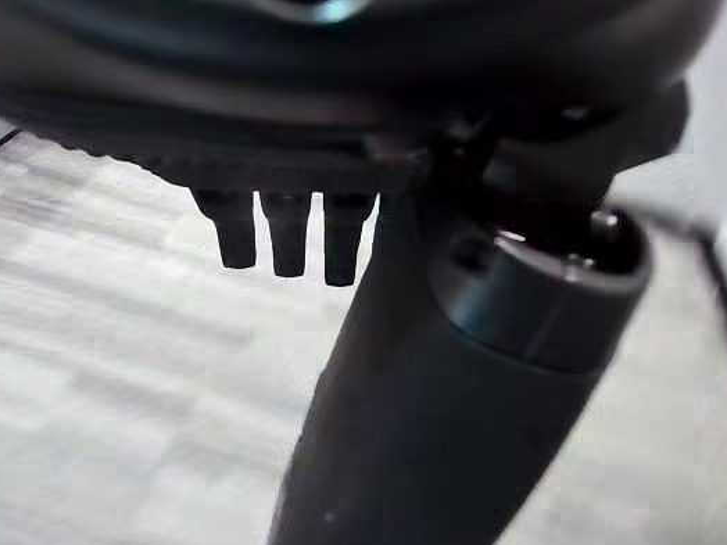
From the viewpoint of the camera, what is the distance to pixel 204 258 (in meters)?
0.827

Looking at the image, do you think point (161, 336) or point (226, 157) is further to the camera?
point (161, 336)

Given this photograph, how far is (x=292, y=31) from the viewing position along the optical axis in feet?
0.198

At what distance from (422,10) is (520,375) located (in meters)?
0.080

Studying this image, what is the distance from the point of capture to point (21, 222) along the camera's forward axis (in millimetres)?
758

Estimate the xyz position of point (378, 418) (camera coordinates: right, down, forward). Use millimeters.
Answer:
(5, 50, 143)

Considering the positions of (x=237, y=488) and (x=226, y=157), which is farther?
(x=237, y=488)

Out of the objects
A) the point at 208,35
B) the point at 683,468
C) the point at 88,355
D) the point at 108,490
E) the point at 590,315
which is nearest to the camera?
the point at 208,35

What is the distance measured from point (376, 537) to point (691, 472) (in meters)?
0.970

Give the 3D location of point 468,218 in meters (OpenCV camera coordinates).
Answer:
(0.022, -0.011, 0.089)

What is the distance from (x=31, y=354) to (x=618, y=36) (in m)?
0.784

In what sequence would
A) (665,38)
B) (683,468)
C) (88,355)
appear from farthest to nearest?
(683,468) > (88,355) > (665,38)

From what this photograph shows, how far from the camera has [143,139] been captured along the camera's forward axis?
0.071 metres

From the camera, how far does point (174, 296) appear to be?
2.460 ft

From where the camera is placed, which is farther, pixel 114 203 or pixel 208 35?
pixel 114 203

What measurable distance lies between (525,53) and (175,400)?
67.4 cm

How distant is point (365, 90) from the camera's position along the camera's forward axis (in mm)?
65

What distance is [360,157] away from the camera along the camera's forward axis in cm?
7.0

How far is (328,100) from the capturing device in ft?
0.215

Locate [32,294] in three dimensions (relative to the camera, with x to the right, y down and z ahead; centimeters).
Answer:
(-55.6, 3.8, 67.3)

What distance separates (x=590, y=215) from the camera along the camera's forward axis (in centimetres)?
11.8

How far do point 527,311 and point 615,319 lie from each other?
0.048 m
